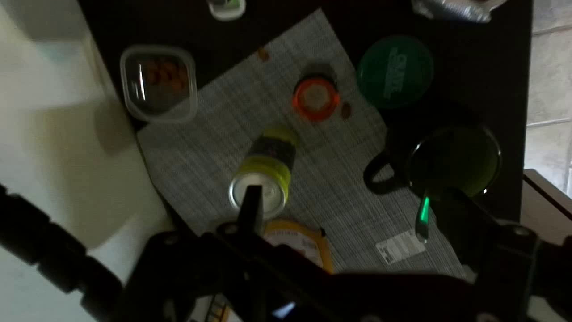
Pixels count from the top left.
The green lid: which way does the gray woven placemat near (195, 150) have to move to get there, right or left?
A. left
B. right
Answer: B
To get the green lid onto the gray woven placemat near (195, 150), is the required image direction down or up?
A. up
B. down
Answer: B
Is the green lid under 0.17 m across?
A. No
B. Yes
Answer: B
